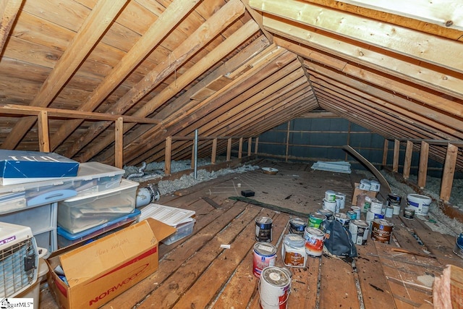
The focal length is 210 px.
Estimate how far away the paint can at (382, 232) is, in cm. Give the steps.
Endpoints: (382, 218), (382, 243)
Physical size ≈ 25.1 cm
Size in the image = 243 − 218 = 25 px
Depth = focal length × physical size ÷ size in the image = 210 × 25.1 ÷ 25 = 210.8 cm
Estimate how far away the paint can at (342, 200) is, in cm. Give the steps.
Endpoints: (340, 192), (342, 209)
Physical size ≈ 24.9 cm
Size in the image = √((342 − 340)² + (209 − 192)²) = 17 px
Depth = focal length × physical size ÷ size in the image = 210 × 24.9 ÷ 17 = 307.6 cm
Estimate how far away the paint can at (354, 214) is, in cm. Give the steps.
Endpoints: (346, 213), (360, 213)
Physical size ≈ 16.6 cm
Size in the image = 360 − 346 = 14 px
Depth = focal length × physical size ÷ size in the image = 210 × 16.6 ÷ 14 = 249.0 cm
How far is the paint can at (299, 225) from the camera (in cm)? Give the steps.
Endpoints: (298, 217), (298, 234)
Physical size ≈ 16.6 cm
Size in the image = 234 − 217 = 17 px
Depth = focal length × physical size ÷ size in the image = 210 × 16.6 ÷ 17 = 205.1 cm
